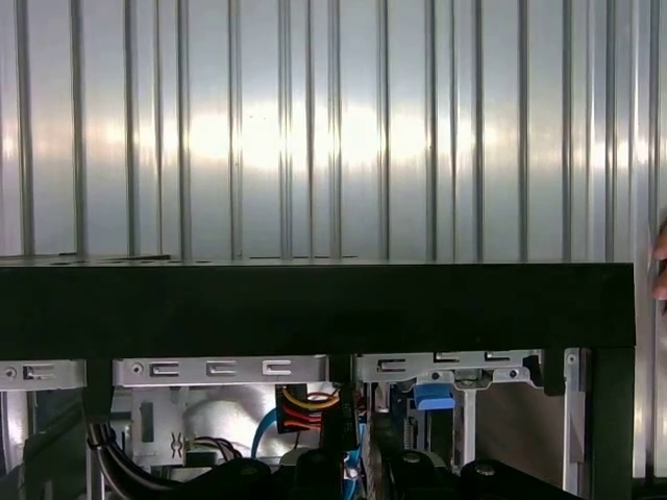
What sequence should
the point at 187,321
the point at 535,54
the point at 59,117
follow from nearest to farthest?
the point at 187,321 → the point at 59,117 → the point at 535,54

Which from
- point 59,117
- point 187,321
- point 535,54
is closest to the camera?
point 187,321

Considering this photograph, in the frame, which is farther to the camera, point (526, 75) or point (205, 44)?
point (526, 75)

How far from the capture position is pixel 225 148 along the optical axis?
327mm

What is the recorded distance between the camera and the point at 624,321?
0.560ft

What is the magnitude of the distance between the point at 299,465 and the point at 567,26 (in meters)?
0.405

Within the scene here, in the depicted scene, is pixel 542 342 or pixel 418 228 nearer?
pixel 542 342

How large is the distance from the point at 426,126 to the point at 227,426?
11.60 inches

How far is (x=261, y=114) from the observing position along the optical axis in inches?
12.91

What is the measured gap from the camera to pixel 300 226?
33.4 centimetres

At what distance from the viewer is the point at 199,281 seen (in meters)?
0.157

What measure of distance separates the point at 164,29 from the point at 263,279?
0.268 m

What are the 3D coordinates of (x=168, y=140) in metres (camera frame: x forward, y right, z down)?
(0.323, -0.130, -0.091)

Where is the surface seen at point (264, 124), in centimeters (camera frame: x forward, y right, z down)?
(32.8, -5.6, -10.4)

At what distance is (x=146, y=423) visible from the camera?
26.8 cm

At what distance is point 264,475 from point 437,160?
0.295 meters

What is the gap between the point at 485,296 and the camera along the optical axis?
0.166 meters

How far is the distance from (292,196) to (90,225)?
159 mm

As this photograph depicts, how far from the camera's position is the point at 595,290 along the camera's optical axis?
0.169 metres

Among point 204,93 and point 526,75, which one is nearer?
point 204,93

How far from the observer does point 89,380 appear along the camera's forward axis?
16.0 cm

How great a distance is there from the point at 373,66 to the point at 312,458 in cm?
31.0

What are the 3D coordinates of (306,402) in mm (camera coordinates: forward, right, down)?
(193, -13, 69)
